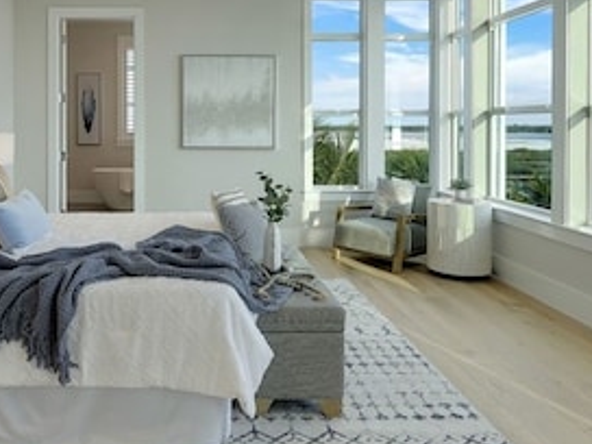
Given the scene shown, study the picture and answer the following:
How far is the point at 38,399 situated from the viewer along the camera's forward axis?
2386mm

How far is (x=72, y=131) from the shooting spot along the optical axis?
28.2 ft

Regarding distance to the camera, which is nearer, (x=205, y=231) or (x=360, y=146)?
(x=205, y=231)

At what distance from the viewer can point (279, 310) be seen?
8.79ft

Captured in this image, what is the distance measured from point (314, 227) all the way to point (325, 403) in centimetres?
359

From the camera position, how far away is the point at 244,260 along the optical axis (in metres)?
3.11

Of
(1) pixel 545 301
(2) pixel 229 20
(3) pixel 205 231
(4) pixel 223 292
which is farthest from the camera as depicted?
(2) pixel 229 20

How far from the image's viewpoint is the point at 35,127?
5.79 metres

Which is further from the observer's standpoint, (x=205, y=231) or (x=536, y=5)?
(x=536, y=5)

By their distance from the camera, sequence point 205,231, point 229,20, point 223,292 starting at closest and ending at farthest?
point 223,292 → point 205,231 → point 229,20

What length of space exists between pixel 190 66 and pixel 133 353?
417 centimetres

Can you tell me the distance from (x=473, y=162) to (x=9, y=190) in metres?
3.95

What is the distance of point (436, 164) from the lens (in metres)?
6.36

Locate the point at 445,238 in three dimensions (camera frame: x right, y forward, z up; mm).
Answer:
(1166, 5363, -92)

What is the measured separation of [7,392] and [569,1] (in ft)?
13.4

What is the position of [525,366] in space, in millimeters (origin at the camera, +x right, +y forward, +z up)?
(1146, 3575, -712)

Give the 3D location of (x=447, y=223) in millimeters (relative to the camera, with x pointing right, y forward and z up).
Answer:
(1185, 5347, 31)

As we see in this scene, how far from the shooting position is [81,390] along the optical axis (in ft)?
7.91

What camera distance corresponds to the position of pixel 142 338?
93.1 inches

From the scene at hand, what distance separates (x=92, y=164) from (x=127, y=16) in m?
3.38

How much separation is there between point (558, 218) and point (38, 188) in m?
4.53

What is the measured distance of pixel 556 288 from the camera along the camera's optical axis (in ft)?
15.1
